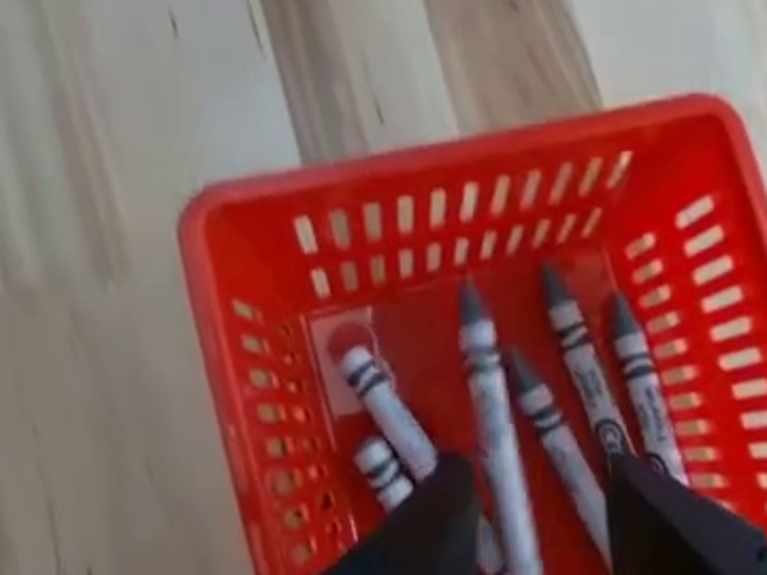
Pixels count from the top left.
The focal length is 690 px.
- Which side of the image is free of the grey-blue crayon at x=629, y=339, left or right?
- left
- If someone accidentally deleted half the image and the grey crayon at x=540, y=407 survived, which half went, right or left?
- left
